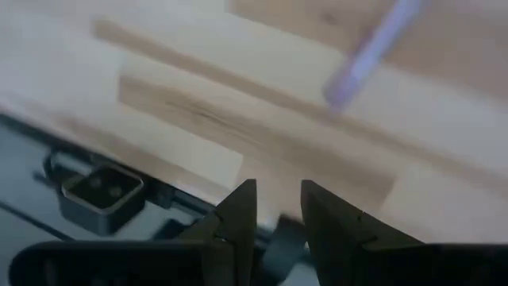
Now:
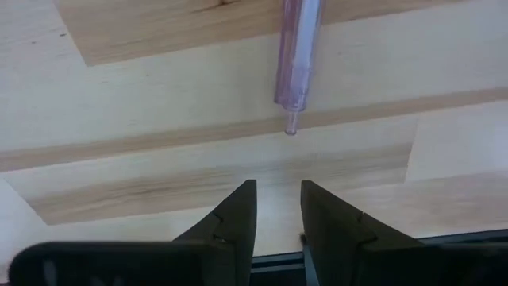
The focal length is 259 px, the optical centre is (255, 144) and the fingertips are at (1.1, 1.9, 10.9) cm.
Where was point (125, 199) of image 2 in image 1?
[182, 110]
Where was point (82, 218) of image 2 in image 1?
[143, 110]
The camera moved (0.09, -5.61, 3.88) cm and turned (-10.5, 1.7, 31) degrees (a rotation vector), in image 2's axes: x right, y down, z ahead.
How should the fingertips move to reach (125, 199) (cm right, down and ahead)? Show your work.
In image 1: (182, 110)
Lens distortion: small
Without the rotation = (182, 110) rotated by (10.5, -1.7, -31) degrees = (152, 109)
Shift in y = 109 - 199 = -90 px
Pixels from centre = 109 - 144 = -35 px
Depth = (focal length * move down - pixels from centre * move ahead) / shift = (259 * (-5.61) - (-35) * 3.88) / (-90) = (-1452.99 - (-135.8)) / (-90) = -1317.19 / (-90) = 14.6 cm
Right of the camera = (x - centre x) * depth / focal length = (125 - 255) * 14.6 / 259 = -7.3 cm
Down from the camera = (y - centre y) * depth / focal length = (199 - 144) * 14.6 / 259 = 3.1 cm
From the fingertips = (right, down, depth) - fingertips = (-7.3, 3.1, 14.6) - (1.1, 1.9, 10.9) = (-8.4, 1.2, 3.7) cm
Between the fingers? no
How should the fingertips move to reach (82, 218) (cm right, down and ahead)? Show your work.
In image 1: (143, 110)
Lens distortion: small
Without the rotation = (143, 110) rotated by (10.5, -1.7, -31) degrees = (118, 130)
Shift in y = 130 - 218 = -88 px
Pixels from centre = 130 - 144 = -14 px
Depth = (focal length * move down - pixels from centre * move ahead) / shift = (259 * (-5.61) - (-14) * 3.88) / (-88) = (-1452.99 - (-54.32)) / (-88) = -1398.67 / (-88) = 15.9 cm
Right of the camera = (x - centre x) * depth / focal length = (82 - 255) * 15.9 / 259 = -10.6 cm
Down from the camera = (y - centre y) * depth / focal length = (218 - 144) * 15.9 / 259 = 4.5 cm
From the fingertips = (right, down, depth) - fingertips = (-10.6, 4.5, 15.9) - (1.1, 1.9, 10.9) = (-11.7, 2.6, 5.0) cm
Between the fingers? no
